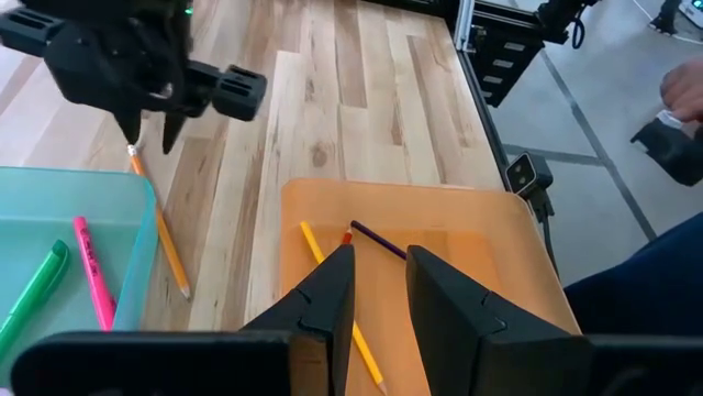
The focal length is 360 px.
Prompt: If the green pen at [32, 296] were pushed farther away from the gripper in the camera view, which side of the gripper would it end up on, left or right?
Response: left

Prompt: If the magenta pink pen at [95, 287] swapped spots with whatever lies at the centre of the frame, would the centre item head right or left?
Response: left

